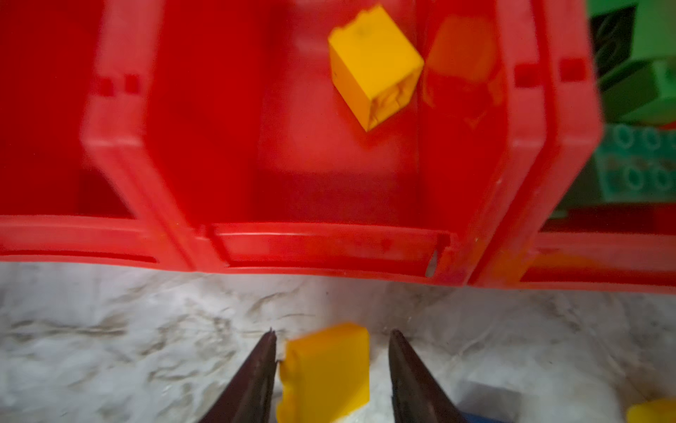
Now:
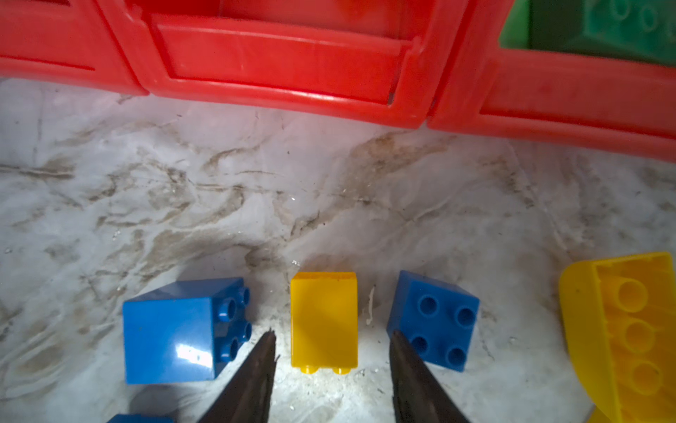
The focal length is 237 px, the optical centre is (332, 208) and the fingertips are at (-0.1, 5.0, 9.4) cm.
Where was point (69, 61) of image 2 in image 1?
[134, 254]
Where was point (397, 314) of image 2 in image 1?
out of view
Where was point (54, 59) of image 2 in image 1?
[120, 252]
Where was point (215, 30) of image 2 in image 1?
[266, 233]
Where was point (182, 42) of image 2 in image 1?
[237, 243]
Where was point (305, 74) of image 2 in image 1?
[346, 255]
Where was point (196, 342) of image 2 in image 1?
out of view
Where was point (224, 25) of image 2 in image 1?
[274, 229]
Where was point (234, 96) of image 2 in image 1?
[281, 270]
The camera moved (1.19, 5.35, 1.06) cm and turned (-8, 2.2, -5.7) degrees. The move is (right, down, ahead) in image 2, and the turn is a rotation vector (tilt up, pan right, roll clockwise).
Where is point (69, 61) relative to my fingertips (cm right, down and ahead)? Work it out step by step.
Same point in image 1: (134, 254)
Lens distortion: small, but non-square pixels can throw off triangulation
Depth ≈ 10.0 cm
Right of the camera ≈ -11.1 cm
Down from the camera ≈ -5.8 cm
Offset = (right, down, depth) - fingertips = (-11.1, -5.8, 10.0) - (-0.1, 5.0, 9.4) = (-11.0, -10.8, 0.6) cm
Between the fingers? no
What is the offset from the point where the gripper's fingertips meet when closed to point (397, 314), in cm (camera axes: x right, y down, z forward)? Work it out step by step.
Same point in image 1: out of view, so can't triangulate
Depth ≈ 11.1 cm
Right of the camera ≈ 3.0 cm
Down from the camera ≈ 4.6 cm
Offset = (right, down, depth) - fingertips = (3.0, 4.6, 11.1) - (-0.1, 5.0, 9.4) = (3.1, -0.4, 1.7) cm
Between the fingers? no
